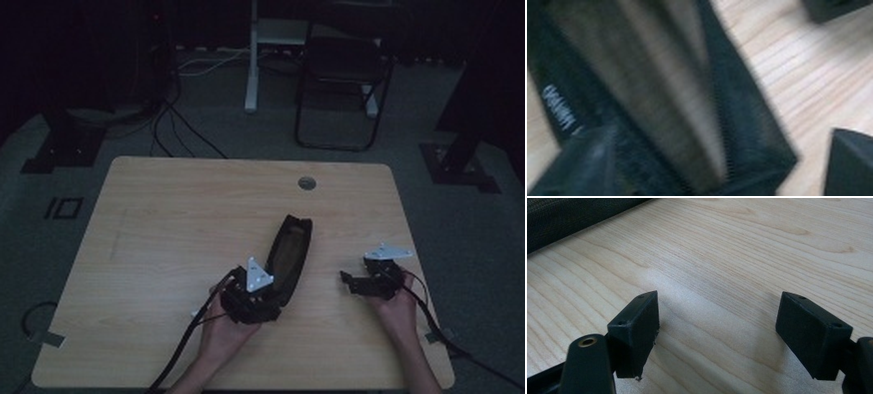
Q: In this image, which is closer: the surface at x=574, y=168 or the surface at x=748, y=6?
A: The surface at x=574, y=168.
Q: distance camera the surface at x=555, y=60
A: 0.154m.
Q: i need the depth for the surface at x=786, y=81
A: 0.234m.
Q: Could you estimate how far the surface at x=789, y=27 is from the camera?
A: 0.263m.
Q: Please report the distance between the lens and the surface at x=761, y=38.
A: 0.255m.
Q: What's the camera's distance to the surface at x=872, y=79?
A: 0.240m.
